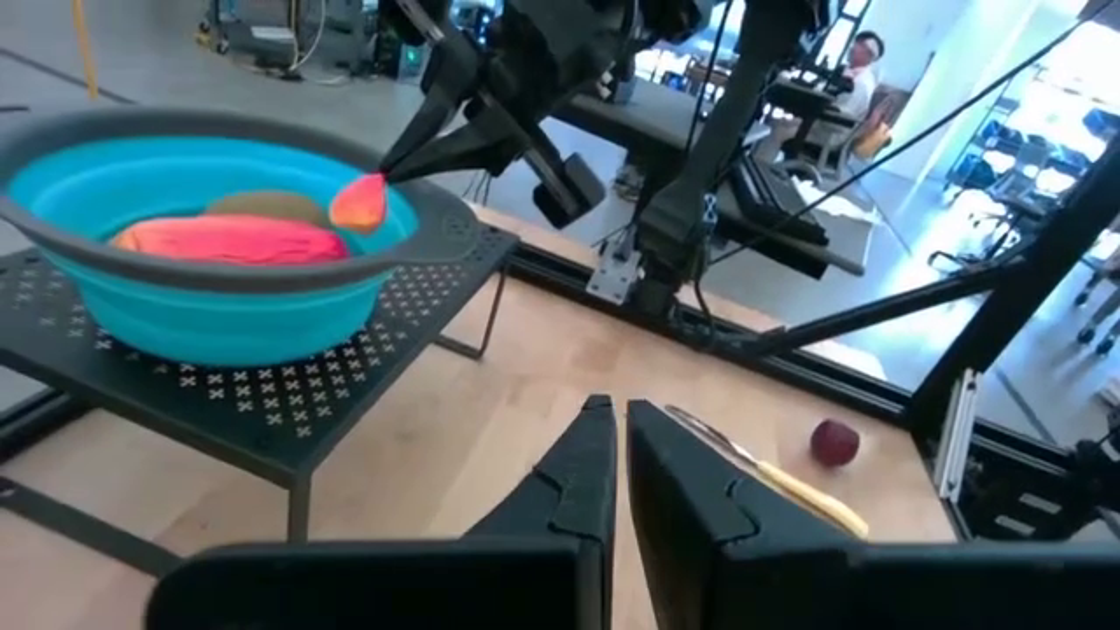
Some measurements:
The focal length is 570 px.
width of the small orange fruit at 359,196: 2.9 centimeters
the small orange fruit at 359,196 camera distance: 32.5 centimeters
